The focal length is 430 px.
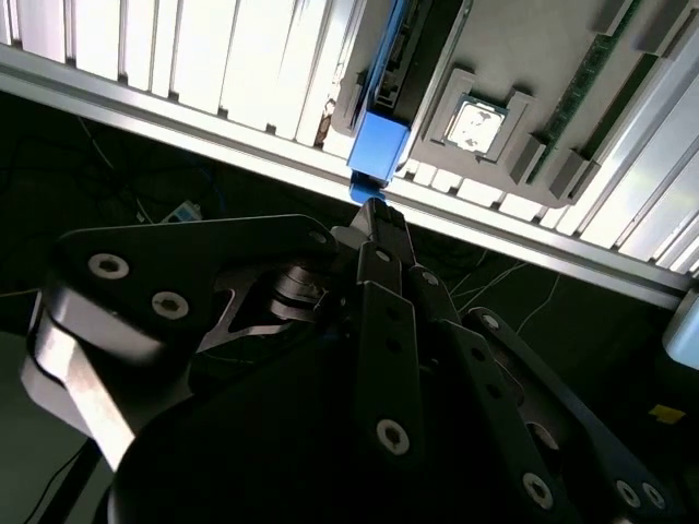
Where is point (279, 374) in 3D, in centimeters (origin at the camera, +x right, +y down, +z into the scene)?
(-1.2, 2.0, 7.6)

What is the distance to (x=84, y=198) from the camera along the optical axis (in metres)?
1.314

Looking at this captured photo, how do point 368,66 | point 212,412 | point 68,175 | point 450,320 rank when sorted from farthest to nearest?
1. point 68,175
2. point 368,66
3. point 450,320
4. point 212,412

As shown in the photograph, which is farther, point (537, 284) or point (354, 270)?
point (537, 284)

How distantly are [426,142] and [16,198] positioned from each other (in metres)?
1.479

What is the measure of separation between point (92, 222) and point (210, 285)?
1497 mm

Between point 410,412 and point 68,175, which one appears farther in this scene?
point 68,175

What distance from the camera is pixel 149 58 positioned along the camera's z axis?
0.323 m

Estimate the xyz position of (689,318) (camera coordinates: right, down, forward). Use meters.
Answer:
(0.307, 0.053, 0.384)

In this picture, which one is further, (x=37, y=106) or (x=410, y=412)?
(x=37, y=106)

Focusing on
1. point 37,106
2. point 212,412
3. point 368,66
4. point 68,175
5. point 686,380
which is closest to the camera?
point 212,412

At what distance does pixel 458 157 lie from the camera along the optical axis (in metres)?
0.340

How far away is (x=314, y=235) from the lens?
0.377 feet

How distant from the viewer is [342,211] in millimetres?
1303

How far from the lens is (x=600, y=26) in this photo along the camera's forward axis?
28.2 cm

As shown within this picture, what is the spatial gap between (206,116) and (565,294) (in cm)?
141.8

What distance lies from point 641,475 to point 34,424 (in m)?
1.769

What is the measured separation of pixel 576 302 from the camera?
1474 millimetres

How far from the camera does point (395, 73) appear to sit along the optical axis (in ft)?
0.575

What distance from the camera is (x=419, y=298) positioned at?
4.60 inches

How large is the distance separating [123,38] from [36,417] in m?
1.556

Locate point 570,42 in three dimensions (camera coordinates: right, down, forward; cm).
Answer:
(15.2, -14.9, 29.2)

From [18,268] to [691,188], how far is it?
1.786 metres
